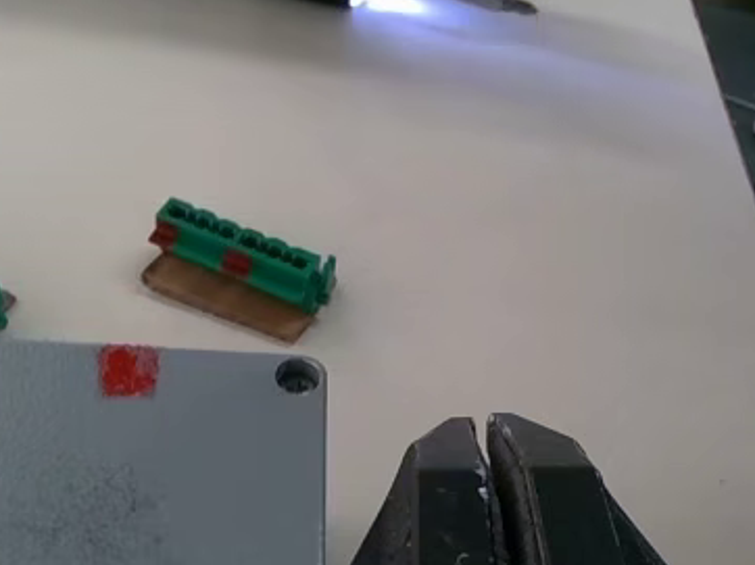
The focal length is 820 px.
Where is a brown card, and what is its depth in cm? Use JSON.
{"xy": [178, 280], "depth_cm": 20.3}
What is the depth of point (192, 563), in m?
0.108
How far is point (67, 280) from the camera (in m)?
0.201
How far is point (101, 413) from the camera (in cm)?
12.0
